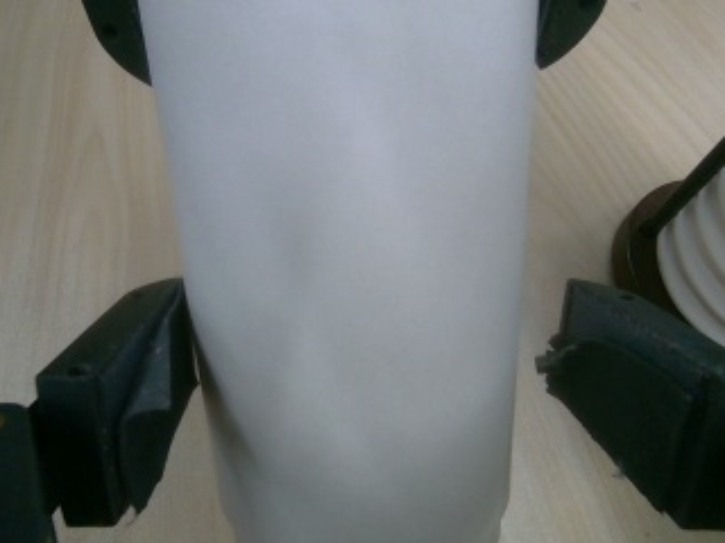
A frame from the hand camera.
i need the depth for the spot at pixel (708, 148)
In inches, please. 9.7 in.
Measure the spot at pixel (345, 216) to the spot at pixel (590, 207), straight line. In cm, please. 19.6 cm.
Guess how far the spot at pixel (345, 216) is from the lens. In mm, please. 56 mm.
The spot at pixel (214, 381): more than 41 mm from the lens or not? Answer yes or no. Yes.
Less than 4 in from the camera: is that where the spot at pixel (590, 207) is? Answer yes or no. No.
